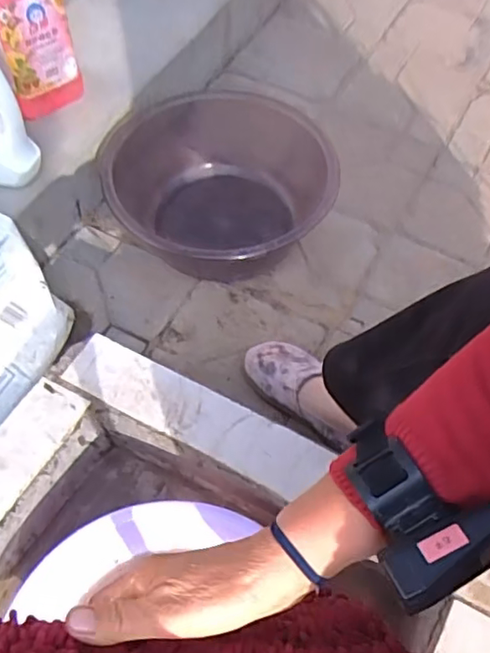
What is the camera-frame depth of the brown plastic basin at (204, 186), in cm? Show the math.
Edge pixels: (102, 186), (339, 186)
Real size parallel to the image plane ≈ 39.0 cm
Apparent size = 339 − 102 = 237 px
Focal length ≈ 600 px
Depth = focal length × real size / apparent size = 600 × 39.0 / 237 = 98.7 cm
